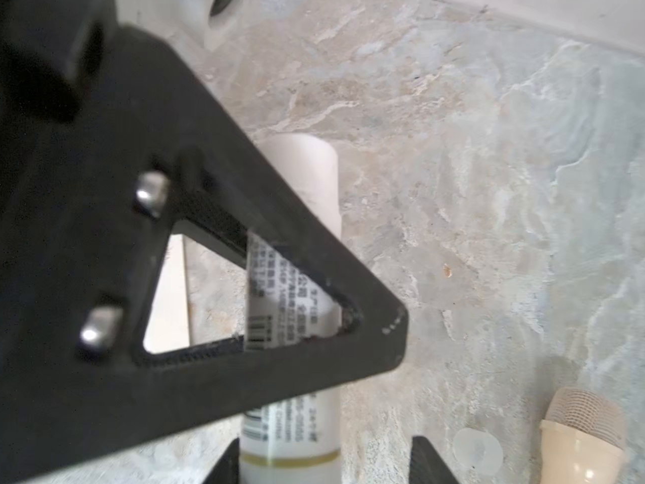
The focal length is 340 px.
- Trimming one side off the image so that the peach plastic microphone stays in, which side goes, the right or left?
(A) right
(B) left
- B
- Which gripper side, right or left, should face away from the peach plastic microphone for a sideways push, as the camera sees it?
(A) left
(B) right
- A
